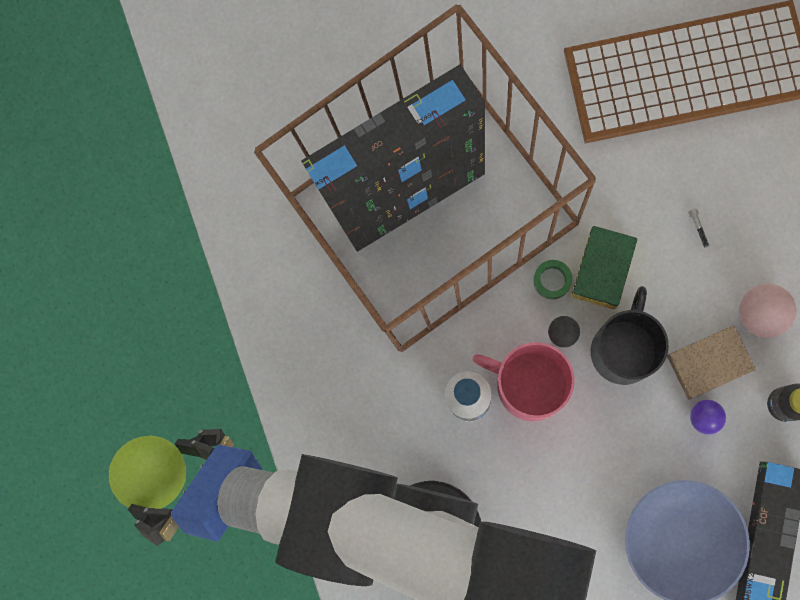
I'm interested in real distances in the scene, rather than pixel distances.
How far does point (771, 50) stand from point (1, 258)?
1.615 m

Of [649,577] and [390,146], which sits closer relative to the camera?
[390,146]

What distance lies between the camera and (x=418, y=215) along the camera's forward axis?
1394 millimetres

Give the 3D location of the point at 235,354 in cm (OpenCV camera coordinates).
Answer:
(-33.8, 11.2, 219.3)

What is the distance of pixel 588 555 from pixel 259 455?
4.569 ft

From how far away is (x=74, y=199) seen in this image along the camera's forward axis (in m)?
2.272

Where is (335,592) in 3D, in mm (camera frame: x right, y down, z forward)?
(-80, 365, 1331)

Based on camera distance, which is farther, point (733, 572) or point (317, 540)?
point (733, 572)

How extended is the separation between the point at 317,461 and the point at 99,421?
131.7cm

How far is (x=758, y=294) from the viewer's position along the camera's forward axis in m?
1.287

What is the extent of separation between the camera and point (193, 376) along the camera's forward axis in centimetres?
219.4

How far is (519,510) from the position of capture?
132.8 centimetres

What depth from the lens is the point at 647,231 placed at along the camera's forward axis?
4.484 feet

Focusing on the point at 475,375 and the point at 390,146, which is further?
the point at 475,375

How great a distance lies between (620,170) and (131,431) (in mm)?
1241

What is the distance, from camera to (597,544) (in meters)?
1.314

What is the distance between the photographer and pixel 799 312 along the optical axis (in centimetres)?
133.6
